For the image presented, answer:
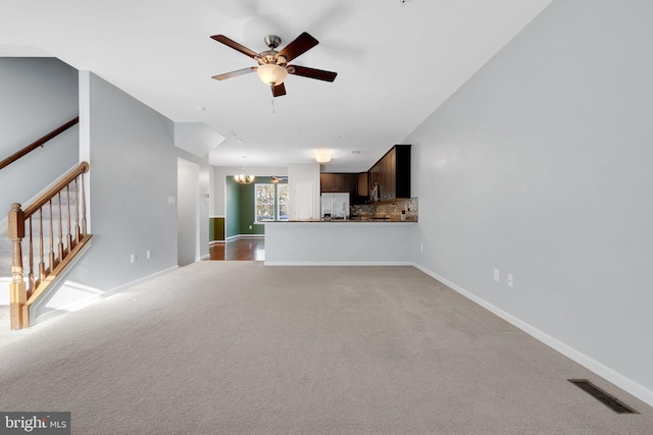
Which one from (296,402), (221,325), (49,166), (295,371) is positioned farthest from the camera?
(49,166)

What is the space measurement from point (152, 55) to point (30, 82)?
2495 millimetres

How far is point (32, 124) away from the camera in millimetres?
3785

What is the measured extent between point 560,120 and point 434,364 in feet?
6.42

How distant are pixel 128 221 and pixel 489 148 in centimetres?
454

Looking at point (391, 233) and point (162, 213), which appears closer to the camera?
point (162, 213)

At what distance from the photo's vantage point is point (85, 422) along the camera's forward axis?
133 centimetres

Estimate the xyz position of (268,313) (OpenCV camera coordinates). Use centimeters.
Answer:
(-59, 98, 285)

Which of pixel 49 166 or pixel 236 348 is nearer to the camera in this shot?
pixel 236 348

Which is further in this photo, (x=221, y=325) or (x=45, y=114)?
(x=45, y=114)

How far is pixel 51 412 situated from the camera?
55.3 inches

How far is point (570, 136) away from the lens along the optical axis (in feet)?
6.38

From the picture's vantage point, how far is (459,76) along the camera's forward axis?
3.23 m

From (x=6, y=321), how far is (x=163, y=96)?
3.01m

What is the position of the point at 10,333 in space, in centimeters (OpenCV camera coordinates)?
(-265, 97, 234)

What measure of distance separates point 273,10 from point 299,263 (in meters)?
4.32

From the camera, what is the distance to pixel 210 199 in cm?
965

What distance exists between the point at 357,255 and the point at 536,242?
3.61 metres

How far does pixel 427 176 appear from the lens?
473 centimetres

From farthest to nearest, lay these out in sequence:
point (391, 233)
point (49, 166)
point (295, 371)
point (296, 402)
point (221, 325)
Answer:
point (391, 233) > point (49, 166) > point (221, 325) > point (295, 371) > point (296, 402)

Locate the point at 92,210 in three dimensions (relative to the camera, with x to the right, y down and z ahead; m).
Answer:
(-2.71, -0.08, 3.23)

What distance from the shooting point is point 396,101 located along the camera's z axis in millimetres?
3945

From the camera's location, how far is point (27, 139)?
12.3ft
